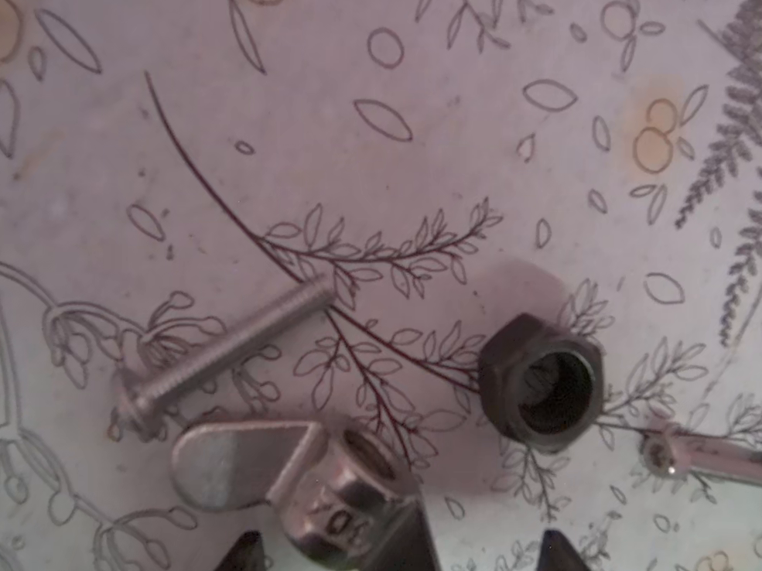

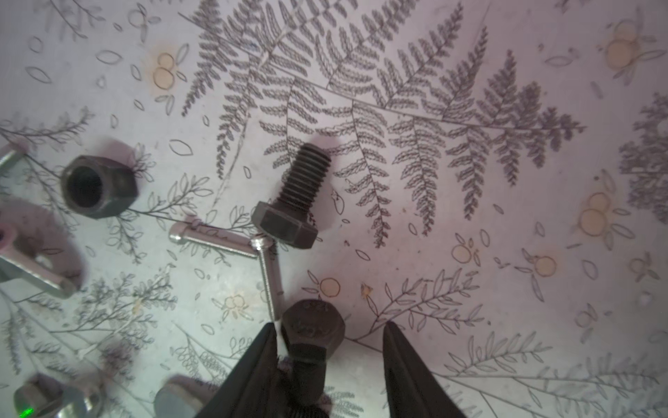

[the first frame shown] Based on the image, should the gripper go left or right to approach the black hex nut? right
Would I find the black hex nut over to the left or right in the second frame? left
